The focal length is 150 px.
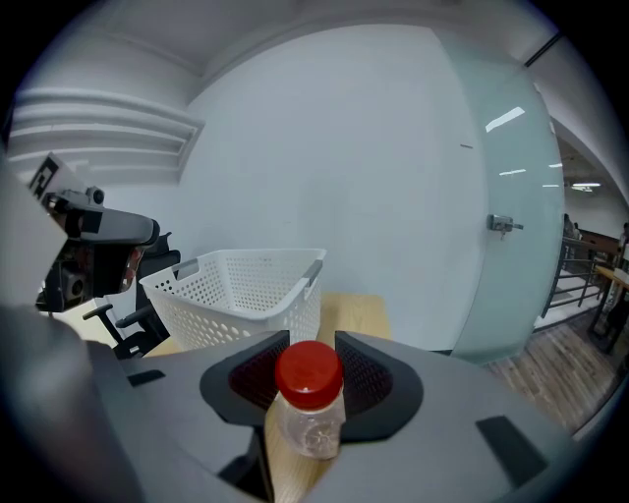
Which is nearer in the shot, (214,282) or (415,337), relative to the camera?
(214,282)

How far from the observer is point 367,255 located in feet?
2.62

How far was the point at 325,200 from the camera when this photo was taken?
0.79m

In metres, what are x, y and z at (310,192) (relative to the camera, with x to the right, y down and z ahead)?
(-0.018, -0.364, 0.801)

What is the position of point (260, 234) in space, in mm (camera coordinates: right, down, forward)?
(-354, -150, 970)

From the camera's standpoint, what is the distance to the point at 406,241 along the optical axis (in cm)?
71.3

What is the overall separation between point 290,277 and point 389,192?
2.167 feet

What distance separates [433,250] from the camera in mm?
674

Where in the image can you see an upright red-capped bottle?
(308, 407)

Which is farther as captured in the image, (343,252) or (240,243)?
(240,243)

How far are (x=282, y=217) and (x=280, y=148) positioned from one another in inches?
16.85

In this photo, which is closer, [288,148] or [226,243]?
[288,148]

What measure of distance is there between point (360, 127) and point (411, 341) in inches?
53.41

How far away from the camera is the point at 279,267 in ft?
1.25

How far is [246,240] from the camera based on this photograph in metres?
1.02

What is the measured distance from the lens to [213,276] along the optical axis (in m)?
0.40

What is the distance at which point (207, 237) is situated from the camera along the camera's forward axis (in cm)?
115.4

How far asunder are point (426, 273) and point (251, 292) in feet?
2.86
